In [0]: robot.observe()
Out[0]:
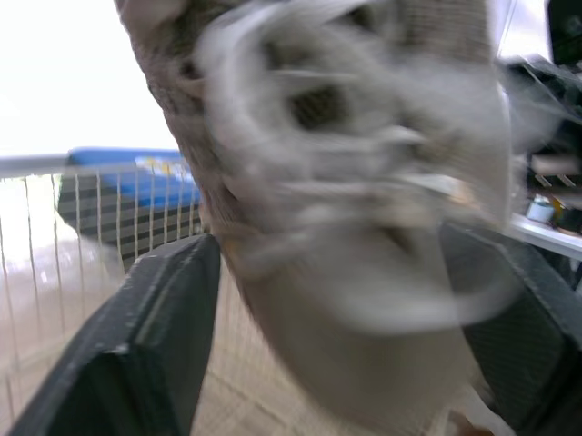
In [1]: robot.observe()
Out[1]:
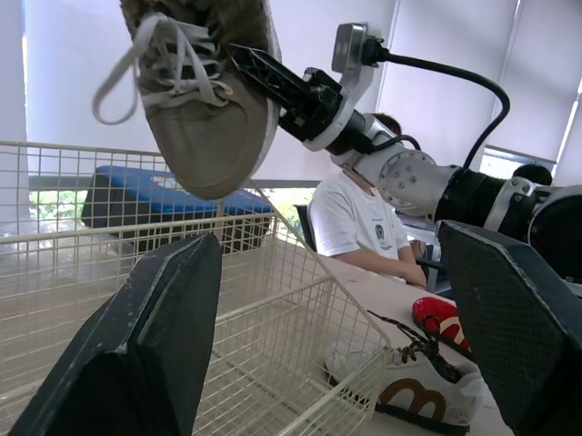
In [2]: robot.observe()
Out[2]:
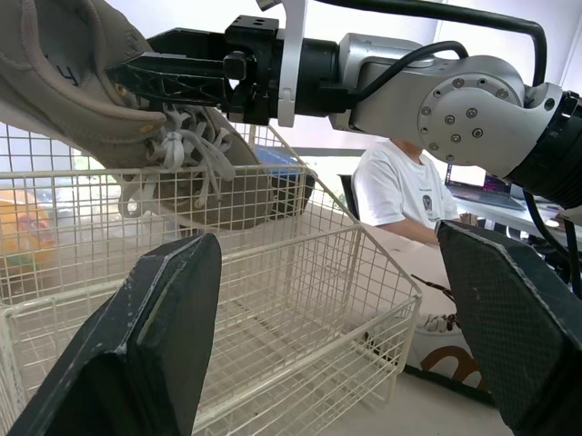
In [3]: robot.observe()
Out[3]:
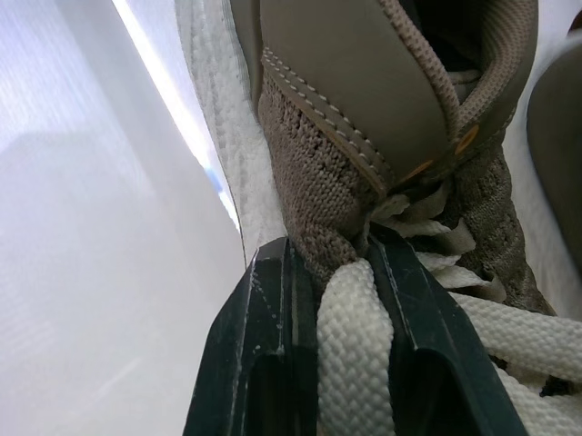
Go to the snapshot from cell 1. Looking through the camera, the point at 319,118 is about 286 mm away.
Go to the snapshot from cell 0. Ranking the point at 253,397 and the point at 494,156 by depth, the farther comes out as the point at 253,397.
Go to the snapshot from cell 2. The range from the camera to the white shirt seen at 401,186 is 988 mm.
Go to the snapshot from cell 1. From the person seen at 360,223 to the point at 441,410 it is 687 mm.
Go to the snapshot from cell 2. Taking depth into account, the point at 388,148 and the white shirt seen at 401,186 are 111 mm apart.
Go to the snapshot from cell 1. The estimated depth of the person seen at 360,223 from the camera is 1016 mm.
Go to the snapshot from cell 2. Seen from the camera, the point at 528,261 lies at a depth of 69 mm.
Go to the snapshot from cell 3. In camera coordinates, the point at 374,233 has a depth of 76 mm.
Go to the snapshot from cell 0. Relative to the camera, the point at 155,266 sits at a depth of 72 mm.
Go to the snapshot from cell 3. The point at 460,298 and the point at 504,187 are 36 mm apart.
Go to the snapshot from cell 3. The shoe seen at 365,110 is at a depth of 62 mm.
